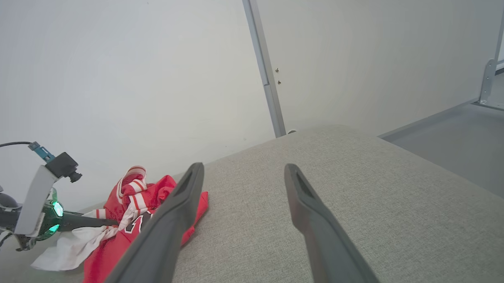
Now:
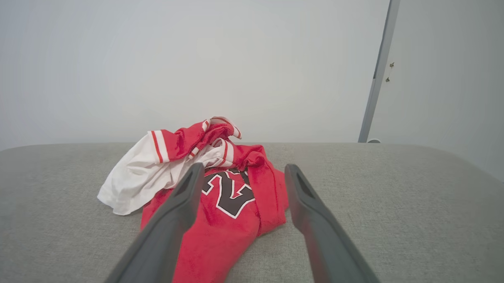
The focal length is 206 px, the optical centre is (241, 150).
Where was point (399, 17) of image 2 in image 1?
[267, 33]
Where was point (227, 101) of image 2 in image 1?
[153, 140]
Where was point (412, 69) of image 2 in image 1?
[294, 68]
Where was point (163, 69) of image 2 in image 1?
[81, 132]
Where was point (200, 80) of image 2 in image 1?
[121, 131]
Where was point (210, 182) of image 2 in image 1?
[134, 222]
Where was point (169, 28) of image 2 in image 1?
[74, 95]
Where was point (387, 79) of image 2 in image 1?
[278, 82]
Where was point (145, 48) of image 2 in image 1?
[56, 119]
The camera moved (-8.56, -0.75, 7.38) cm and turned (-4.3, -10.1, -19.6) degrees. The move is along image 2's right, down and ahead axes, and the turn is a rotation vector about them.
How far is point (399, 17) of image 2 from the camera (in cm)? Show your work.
In image 1: (267, 33)
Lens distortion: too large to triangulate
Depth: about 48.8 cm
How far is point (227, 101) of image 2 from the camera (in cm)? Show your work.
In image 1: (153, 140)
Lens distortion: small
Without the rotation = (153, 140) rotated by (4.3, 10.1, 19.6) degrees = (202, 104)
Disparity in x = 202 - 227 = -25 px
Pixels from centre = 202 - 241 = -39 px
Depth = (focal length * move right - pixels from centre * move ahead) / disparity = (206 * (-8.56) - (-39) * 7.38) / (-25) = (-1763.36 - (-287.82)) / (-25) = -1475.54 / (-25) = 59.0 cm
